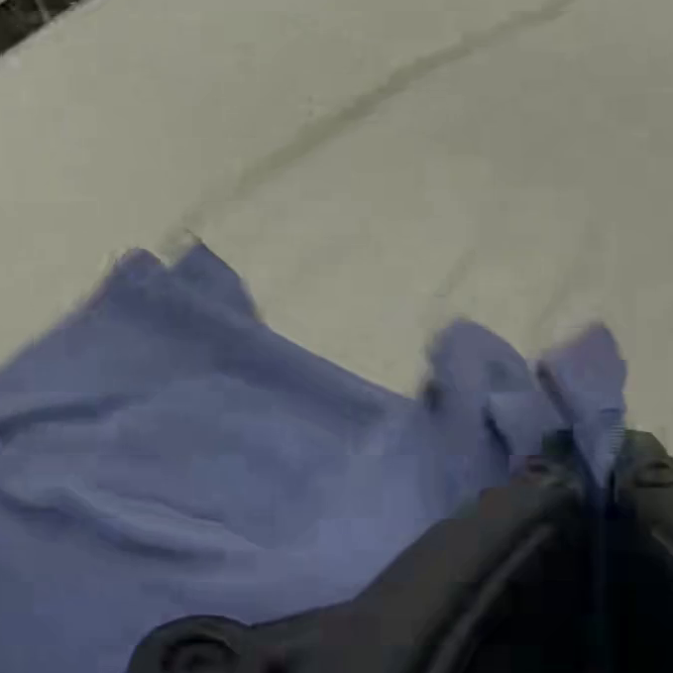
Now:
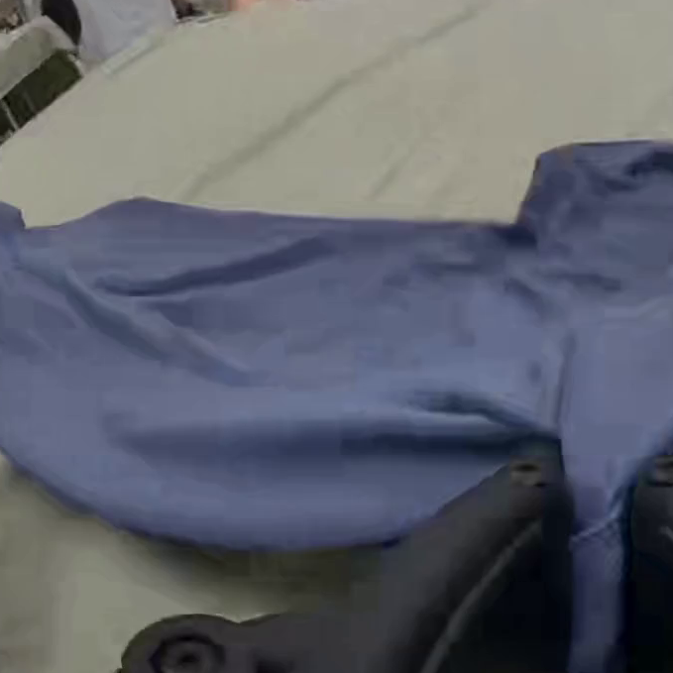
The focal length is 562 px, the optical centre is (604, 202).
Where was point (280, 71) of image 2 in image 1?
[334, 32]
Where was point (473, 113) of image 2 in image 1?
[586, 163]
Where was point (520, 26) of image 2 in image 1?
[640, 32]
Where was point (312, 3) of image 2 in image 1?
out of view
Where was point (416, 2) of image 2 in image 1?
out of view
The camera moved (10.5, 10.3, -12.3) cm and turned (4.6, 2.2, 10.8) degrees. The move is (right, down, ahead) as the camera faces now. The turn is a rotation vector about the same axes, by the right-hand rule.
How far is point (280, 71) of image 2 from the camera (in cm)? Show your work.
In image 1: (334, 32)
Lens distortion: too large to triangulate
Depth ≈ 72.8 cm
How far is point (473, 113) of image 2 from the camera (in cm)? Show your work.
In image 1: (586, 163)
Lens distortion: small
With the camera's turn undone = (586, 163) rotated by (-4.6, -2.2, -10.8) degrees = (562, 214)
Disparity in y = 214 - 113 = 101 px
Pixels from centre = 214 - 202 = 12 px
Depth = (focal length · move down - pixels from centre · move ahead) / disparity = (562 · 10.3 - 12 · (-12.3)) / 101 = (5788.6 - (-147.6)) / 101 = 5936.2 / 101 = 58.8 cm
